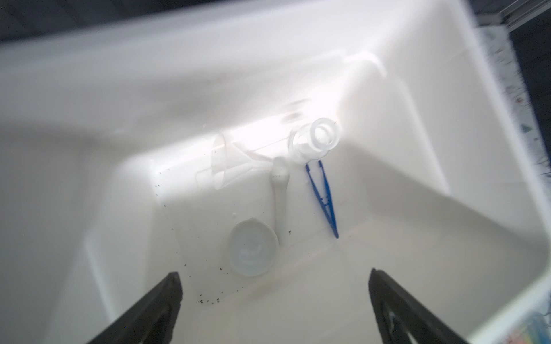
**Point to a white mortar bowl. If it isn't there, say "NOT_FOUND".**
(252, 250)

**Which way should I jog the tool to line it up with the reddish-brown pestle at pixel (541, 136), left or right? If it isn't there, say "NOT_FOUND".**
NOT_FOUND

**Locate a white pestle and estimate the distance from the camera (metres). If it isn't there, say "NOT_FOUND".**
(280, 193), 0.273 metres

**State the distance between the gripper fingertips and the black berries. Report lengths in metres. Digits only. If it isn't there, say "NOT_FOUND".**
NOT_FOUND

